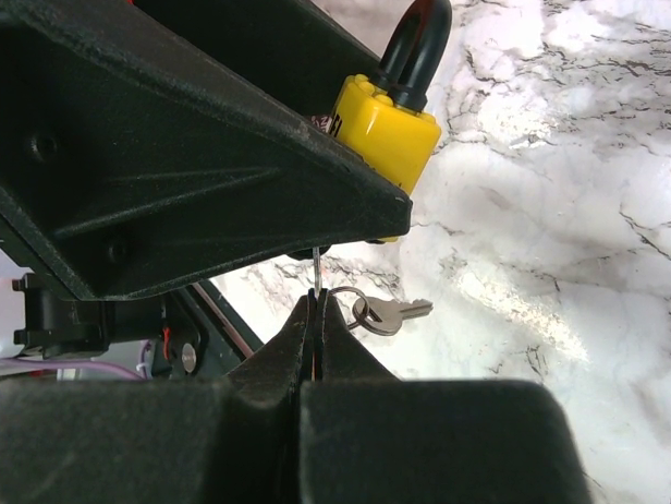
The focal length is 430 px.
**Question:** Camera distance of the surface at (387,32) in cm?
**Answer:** 26.2 centimetres

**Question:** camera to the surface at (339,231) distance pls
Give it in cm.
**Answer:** 10.8 centimetres

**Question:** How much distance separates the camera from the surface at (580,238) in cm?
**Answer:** 18.2 centimetres

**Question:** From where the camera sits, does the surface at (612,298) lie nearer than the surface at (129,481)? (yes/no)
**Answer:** no

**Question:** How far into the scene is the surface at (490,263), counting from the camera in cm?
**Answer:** 21.2 centimetres

